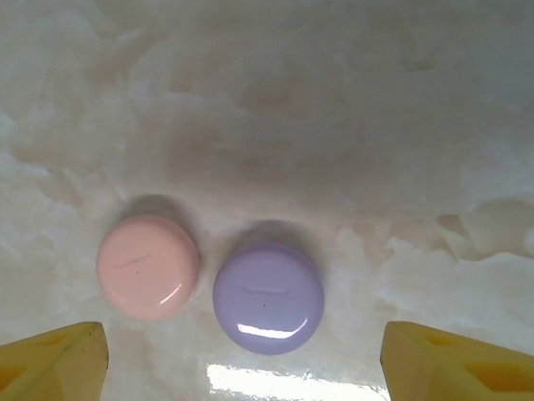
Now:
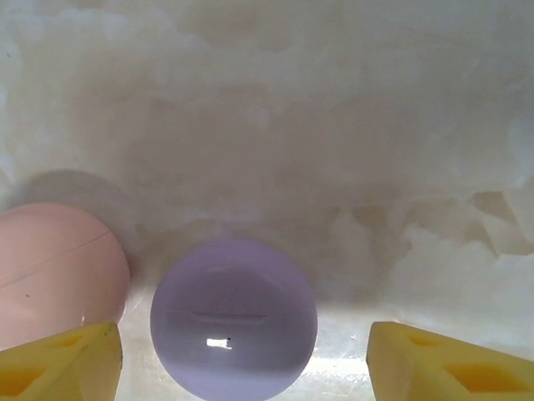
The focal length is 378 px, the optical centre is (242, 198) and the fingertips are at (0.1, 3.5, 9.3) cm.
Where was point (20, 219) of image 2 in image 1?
[134, 224]
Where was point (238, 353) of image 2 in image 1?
[270, 316]
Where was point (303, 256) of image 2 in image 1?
[317, 256]
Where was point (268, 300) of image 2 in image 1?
[290, 280]
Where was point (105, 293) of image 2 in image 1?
[185, 274]
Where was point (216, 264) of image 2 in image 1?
[258, 256]
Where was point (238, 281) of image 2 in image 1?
[272, 267]
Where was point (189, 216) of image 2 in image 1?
[240, 227]
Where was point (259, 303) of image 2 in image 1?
[284, 282]
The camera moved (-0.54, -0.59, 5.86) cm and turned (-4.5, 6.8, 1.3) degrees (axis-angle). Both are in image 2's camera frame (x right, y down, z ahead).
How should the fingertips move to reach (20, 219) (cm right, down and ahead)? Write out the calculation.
In image 1: (134, 224)
Lens distortion: small
Corrected for the turn = (134, 224) rotated by (4.5, -6.8, -1.3) degrees = (84, 198)
Shift in x = 84 − 20 = 64 px
Pixels from centre = 84 − 242 = -158 px
Depth = (focal length × move right − pixels from centre × move ahead) / shift = (378 × (-0.54) − (-158) × 5.86) / 64 = (-204.12 − (-925.88)) / 64 = 721.76 / 64 = 11.3 cm
Right of the camera = (x − centre x) × depth / focal length = (20 − 242) × 11.3 / 378 = -6.6 cm
Down from the camera = (y − centre y) × depth / focal length = (219 − 198) × 11.3 / 378 = 0.6 cm
Offset = (right, down, depth) − fingertips = (-6.6, 0.6, 11.3) − (0.1, 3.5, 9.3) = (-6.7, -2.9, 2.0) cm
Would the fingertips close on that exact spot? no
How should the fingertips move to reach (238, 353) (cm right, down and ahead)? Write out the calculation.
In image 1: (270, 316)
Lens distortion: small
Corrected for the turn = (270, 316) rotated by (4.5, -6.8, -1.3) degrees = (227, 284)
Shift in y = 284 − 353 = -69 px
Pixels from centre = 284 − 198 = 86 px
Depth = (focal length × move down − pixels from centre × move ahead) / shift = (378 × (-0.59) − 86 × 5.86) / (-69) = (-223.02 − 503.96) / (-69) = -726.98 / (-69) = 10.5 cm
Right of the camera = (x − centre x) × depth / focal length = (238 − 242) × 10.5 / 378 = -0.1 cm
Down from the camera = (y − centre y) × depth / focal length = (353 − 198) × 10.5 / 378 = 4.3 cm
Offset = (right, down, depth) − fingertips = (-0.1, 4.3, 10.5) − (0.1, 3.5, 9.3) = (-0.2, 0.8, 1.2) cm
Would the fingertips close on that exact spot? maybe
